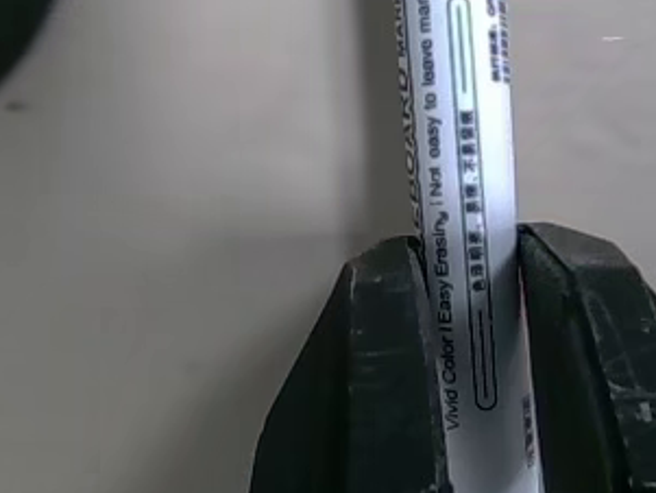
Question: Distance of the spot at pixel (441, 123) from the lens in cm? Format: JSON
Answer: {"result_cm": 9.6}

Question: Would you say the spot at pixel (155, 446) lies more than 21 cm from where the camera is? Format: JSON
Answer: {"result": false}

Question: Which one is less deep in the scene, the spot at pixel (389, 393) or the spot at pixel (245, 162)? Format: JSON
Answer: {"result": "spot at pixel (389, 393)"}

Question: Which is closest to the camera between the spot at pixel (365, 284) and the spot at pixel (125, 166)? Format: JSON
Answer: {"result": "spot at pixel (365, 284)"}

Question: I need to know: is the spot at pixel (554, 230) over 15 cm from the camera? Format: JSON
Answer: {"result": false}

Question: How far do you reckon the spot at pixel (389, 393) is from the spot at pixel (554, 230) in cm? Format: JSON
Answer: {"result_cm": 3.9}

